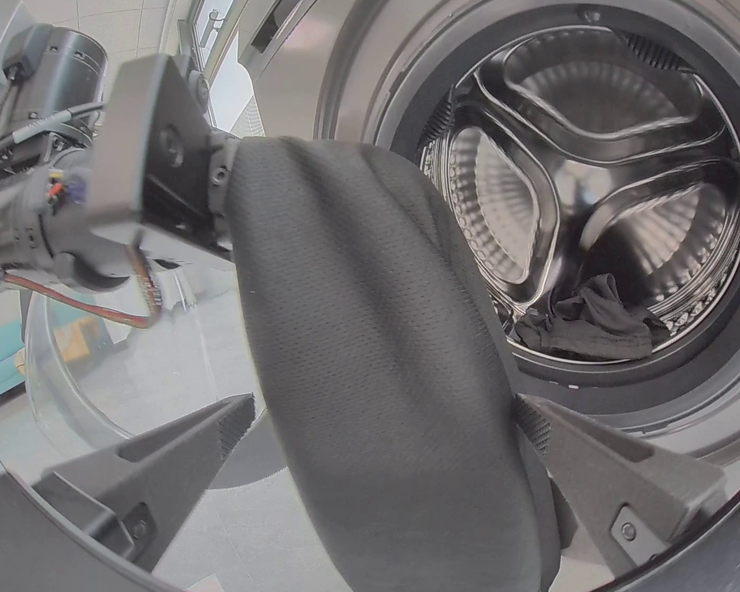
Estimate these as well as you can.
Between the spot at pixel (271, 212) and the spot at pixel (567, 260), the one closer to the camera is the spot at pixel (271, 212).
In this image, the depth of the spot at pixel (400, 190) is roughly 9.0 centimeters.
The picture puts the spot at pixel (612, 209) at a depth of 29.1 centimeters.
In this image, the depth of the spot at pixel (515, 148) is roughly 35.3 centimeters.
